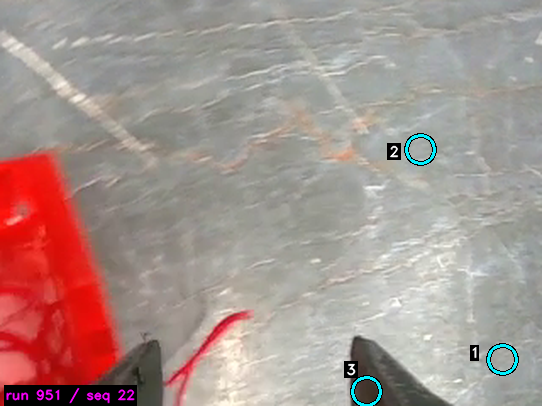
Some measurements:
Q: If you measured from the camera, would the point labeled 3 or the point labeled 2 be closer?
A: The point labeled 3.
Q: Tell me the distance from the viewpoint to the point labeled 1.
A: 29.8 centimetres.
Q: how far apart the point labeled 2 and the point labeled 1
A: 10.3 centimetres.
